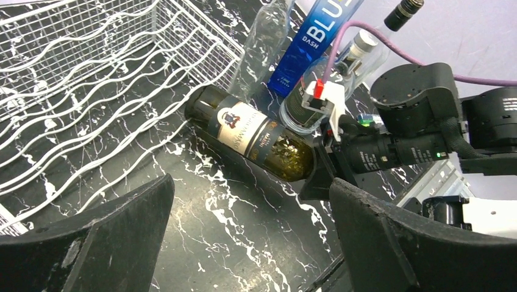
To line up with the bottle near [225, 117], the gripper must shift left.
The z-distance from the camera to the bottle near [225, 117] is 397 mm.
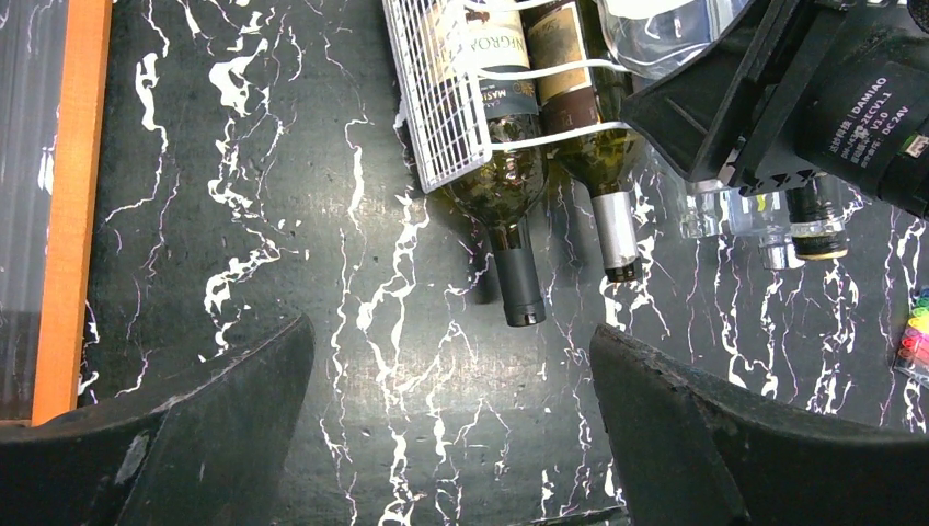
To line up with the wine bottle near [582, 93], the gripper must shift right.
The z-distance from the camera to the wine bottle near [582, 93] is 335 mm.
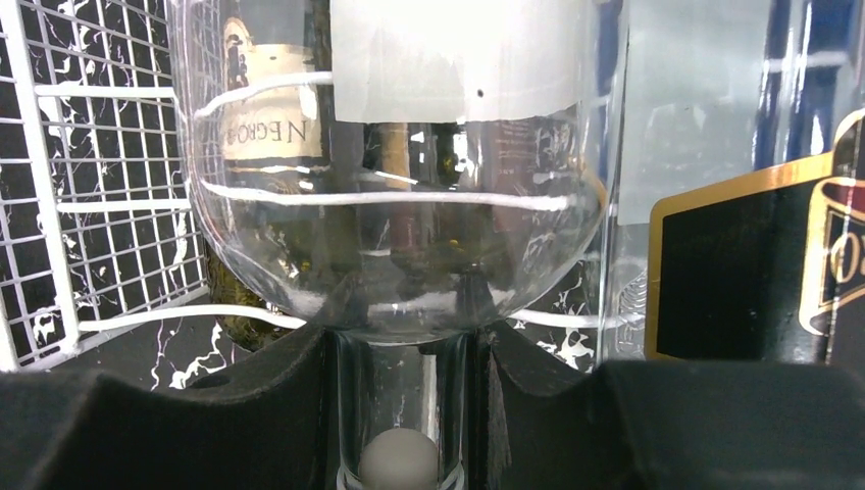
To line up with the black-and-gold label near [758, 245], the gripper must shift right.
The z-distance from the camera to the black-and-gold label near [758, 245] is 82 mm.
